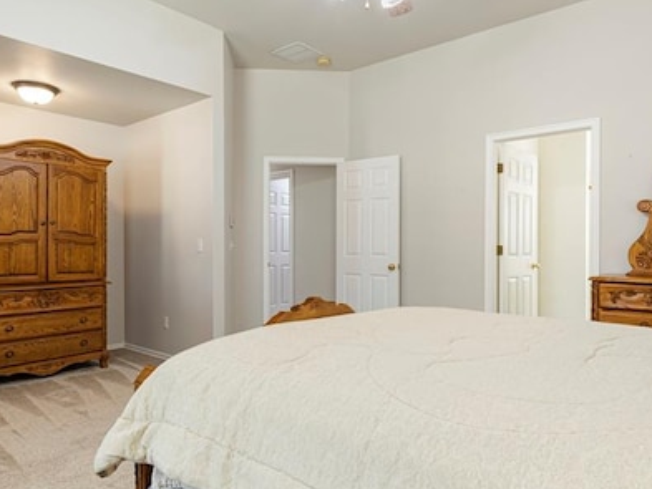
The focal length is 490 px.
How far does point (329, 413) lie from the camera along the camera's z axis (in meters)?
0.92

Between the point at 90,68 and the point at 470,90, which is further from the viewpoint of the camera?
the point at 470,90

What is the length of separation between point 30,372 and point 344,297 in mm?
2786

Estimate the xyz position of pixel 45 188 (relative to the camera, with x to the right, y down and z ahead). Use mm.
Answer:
(-2227, -447, 3872)

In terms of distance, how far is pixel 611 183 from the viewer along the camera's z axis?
11.5 feet

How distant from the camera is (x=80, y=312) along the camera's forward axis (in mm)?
4069

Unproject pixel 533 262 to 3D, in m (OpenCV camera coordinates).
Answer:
(1.95, 0.17, 4.67)

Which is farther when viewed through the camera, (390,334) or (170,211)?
(170,211)

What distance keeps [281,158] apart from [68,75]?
2.00 meters

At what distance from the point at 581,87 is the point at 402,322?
2849 millimetres

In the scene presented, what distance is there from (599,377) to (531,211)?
3.85 meters

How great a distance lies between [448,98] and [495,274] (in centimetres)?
157

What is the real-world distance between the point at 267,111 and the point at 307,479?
14.4 ft

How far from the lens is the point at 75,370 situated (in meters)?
4.10

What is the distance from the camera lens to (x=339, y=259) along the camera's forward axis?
502 centimetres

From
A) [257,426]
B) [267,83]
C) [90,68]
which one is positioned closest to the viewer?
[257,426]

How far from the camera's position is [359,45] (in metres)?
4.32

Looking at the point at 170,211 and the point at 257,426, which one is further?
the point at 170,211

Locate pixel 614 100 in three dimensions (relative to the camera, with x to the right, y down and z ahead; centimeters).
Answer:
(201, -100, 348)

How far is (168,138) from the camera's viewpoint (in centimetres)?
455

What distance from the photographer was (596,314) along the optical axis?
3.13m

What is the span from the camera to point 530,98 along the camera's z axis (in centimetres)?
385

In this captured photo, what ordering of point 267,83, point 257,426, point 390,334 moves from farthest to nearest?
point 267,83 → point 390,334 → point 257,426
